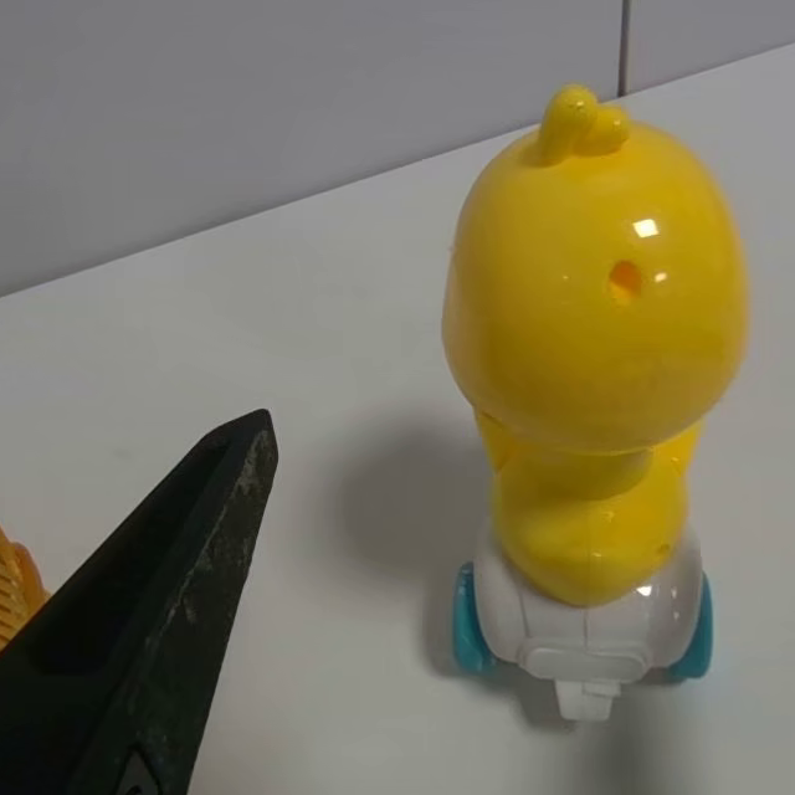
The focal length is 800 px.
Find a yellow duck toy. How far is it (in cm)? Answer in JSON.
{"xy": [598, 302], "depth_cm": 11.4}
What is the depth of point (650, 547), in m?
0.161
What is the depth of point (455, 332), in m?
0.132
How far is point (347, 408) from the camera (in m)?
0.258
